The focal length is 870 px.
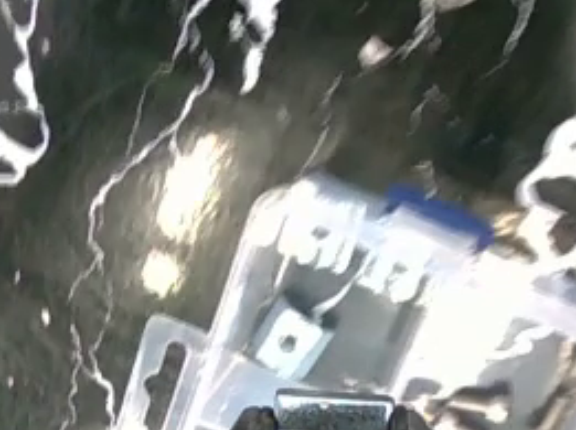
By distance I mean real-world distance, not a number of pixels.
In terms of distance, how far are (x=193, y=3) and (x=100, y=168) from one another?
0.181 ft

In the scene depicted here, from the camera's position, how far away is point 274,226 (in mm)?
221

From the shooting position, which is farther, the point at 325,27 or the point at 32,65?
the point at 32,65

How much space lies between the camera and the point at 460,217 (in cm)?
19.1

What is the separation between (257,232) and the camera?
0.206 meters

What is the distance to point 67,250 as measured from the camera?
0.267 metres

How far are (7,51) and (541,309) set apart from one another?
0.162 meters

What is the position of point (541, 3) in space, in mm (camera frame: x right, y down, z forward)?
(61, -51, 211)

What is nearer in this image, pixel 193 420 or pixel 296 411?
pixel 296 411

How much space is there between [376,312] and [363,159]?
43 mm

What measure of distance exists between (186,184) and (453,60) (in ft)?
0.269

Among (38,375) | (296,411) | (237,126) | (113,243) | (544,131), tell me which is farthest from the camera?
(38,375)

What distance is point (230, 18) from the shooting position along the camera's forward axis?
0.764 feet

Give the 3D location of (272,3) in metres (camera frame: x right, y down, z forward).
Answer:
(-0.004, -0.053, 0.229)

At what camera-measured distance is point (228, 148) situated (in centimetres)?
24.3

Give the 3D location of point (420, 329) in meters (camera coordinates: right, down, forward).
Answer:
(0.038, 0.033, 0.242)

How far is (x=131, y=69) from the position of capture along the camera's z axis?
24.4 centimetres

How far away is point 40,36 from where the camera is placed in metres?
0.248

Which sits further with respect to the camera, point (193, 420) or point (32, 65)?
point (32, 65)

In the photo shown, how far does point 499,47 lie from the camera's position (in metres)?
0.217

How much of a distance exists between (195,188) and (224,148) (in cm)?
1.5

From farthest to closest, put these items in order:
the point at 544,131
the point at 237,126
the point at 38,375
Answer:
1. the point at 38,375
2. the point at 237,126
3. the point at 544,131

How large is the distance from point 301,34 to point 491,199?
0.215 ft
